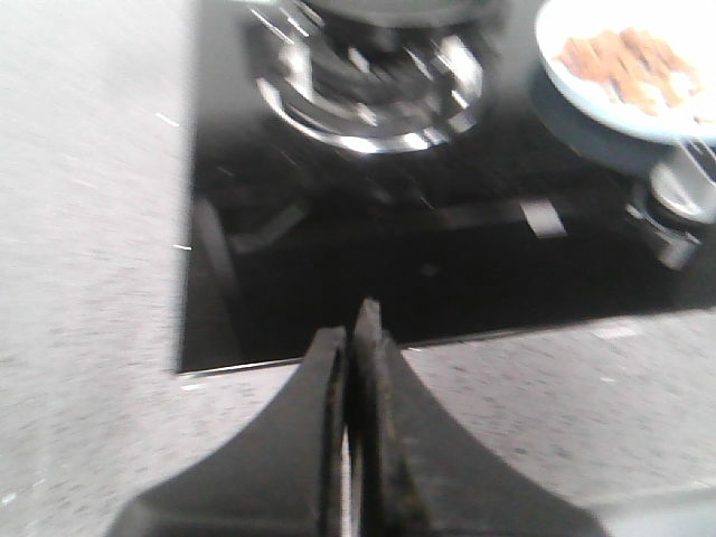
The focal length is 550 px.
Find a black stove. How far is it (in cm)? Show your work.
Location: (388, 156)
Opposite edges: (192, 185), (650, 185)
Size in pixels = 650 - 192 = 458 px
Physical size ~ 30.4 cm
Distance = focal length * physical size / size in pixels = 550 * 30.4 / 458 = 36.5 cm
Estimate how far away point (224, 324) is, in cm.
30.1
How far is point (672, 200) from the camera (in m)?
0.340
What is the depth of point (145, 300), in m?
0.315
